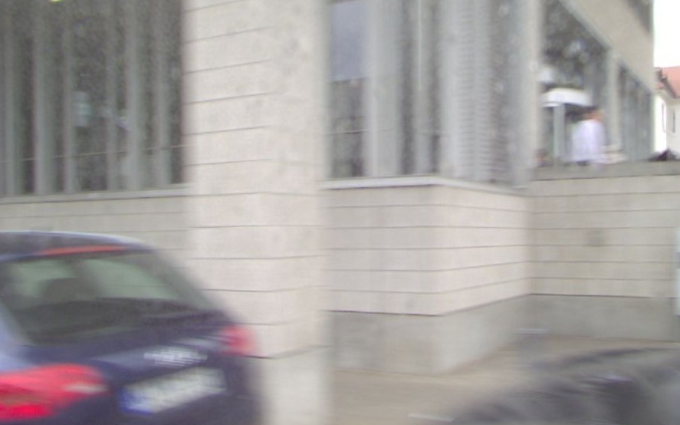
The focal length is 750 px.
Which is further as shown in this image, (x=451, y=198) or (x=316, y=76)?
(x=451, y=198)

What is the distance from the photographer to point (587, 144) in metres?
9.28

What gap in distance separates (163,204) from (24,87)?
121 inches

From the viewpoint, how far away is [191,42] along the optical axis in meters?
5.06

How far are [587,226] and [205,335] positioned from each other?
6.72 meters

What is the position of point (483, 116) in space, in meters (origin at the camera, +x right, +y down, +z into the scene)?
(1.56, -1.00, 8.07)

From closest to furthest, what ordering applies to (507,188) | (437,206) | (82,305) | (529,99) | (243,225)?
(82,305)
(243,225)
(437,206)
(507,188)
(529,99)

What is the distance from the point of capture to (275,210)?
481cm

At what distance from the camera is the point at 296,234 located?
5.00 metres

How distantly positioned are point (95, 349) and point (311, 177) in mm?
1747

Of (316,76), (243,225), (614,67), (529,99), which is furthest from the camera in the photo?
(614,67)

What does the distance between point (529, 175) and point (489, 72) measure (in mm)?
1360

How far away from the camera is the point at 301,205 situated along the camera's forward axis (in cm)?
506

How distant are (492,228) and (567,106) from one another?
5.62 metres

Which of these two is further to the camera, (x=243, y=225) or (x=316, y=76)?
(x=316, y=76)

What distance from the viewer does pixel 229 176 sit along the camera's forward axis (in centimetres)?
492

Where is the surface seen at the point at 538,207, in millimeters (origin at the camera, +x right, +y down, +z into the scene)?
(2547, -67, 9447)

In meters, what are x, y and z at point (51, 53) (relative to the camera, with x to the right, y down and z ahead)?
(-3.68, -1.97, 10.00)

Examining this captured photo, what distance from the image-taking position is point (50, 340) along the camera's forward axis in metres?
4.03

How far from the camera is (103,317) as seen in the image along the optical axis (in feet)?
13.4

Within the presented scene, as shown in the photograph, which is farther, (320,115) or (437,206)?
(437,206)

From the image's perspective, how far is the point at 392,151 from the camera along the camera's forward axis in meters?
7.73

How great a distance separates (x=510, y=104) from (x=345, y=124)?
7.09 feet
